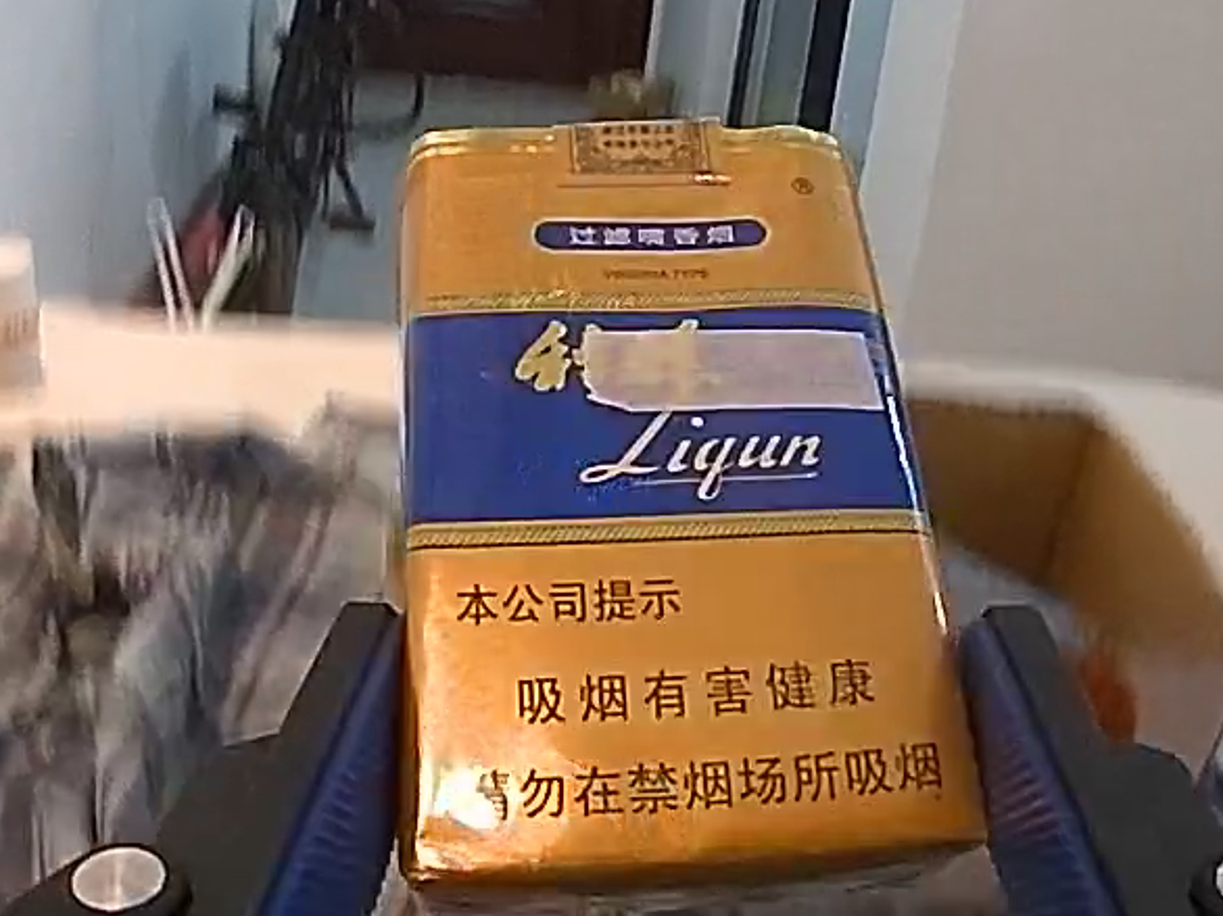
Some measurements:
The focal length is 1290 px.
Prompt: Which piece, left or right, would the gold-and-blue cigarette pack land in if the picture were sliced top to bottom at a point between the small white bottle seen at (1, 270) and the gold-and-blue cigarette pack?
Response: right

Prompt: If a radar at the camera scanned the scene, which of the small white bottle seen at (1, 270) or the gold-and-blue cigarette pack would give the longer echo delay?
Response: the small white bottle

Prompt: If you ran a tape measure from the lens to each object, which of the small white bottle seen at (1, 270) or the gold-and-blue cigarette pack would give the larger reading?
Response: the small white bottle

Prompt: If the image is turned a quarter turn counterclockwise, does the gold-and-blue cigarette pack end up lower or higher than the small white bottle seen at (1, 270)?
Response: higher

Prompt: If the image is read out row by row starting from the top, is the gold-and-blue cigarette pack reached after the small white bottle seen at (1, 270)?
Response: yes

